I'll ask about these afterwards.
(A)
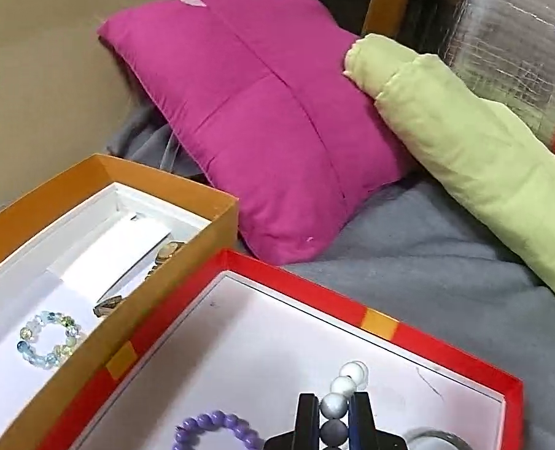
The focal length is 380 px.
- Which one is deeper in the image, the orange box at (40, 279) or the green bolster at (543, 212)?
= green bolster
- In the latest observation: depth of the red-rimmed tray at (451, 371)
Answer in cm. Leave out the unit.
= 24.8
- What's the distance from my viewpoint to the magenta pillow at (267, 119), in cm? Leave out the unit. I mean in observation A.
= 36.6
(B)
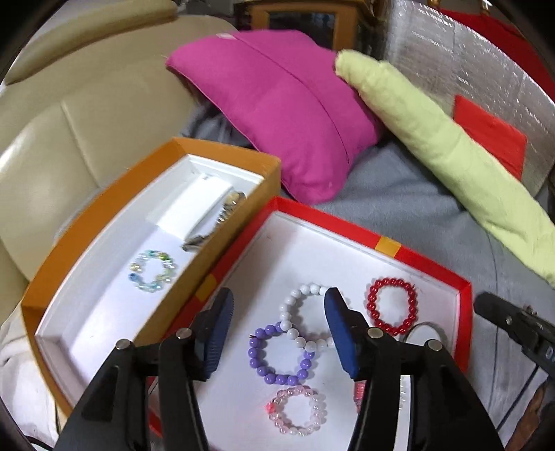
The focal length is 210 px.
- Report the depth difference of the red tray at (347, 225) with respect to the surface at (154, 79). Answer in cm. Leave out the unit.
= -5.2
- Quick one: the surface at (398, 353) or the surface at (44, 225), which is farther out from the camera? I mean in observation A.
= surface at (44, 225)
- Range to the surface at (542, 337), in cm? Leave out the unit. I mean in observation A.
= 31.2
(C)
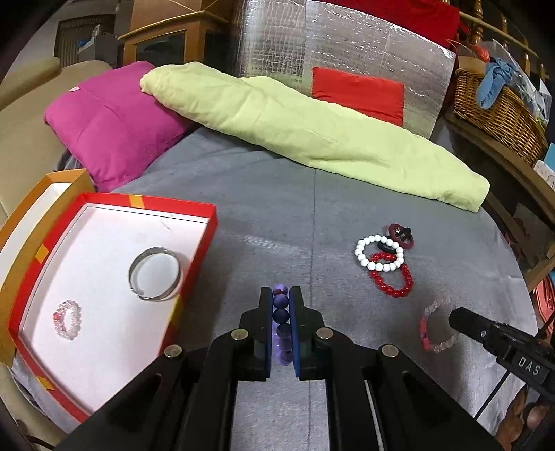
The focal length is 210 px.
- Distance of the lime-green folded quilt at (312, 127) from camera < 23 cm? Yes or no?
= no
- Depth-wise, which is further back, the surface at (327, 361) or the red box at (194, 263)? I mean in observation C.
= red box at (194, 263)
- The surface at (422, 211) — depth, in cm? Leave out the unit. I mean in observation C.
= 34.9
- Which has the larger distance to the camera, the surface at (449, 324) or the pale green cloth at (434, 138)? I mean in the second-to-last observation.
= pale green cloth at (434, 138)
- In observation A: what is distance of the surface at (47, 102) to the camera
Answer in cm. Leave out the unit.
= 36.9
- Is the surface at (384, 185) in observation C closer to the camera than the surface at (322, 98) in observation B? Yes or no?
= no
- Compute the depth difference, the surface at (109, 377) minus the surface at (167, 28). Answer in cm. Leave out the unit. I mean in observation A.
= -16.5
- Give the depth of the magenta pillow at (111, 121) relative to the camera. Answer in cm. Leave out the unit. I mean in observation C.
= 27.3
